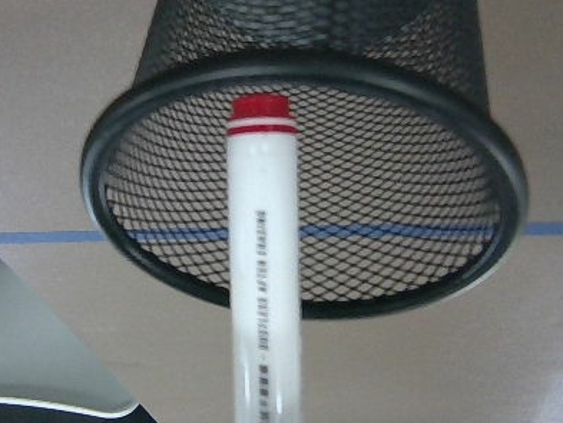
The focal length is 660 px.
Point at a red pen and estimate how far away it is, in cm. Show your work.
Pixel: (267, 337)
Endpoints: (232, 325), (299, 324)
Apparent size = sqrt((299 - 232)**2 + (325 - 324)**2) = 67 px
True size ~ 1.3 cm
Depth = focal length * true size / apparent size = 660 * 1.3 / 67 = 12.8 cm
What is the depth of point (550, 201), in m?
0.283
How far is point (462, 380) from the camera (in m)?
0.456
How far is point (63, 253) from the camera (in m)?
0.380
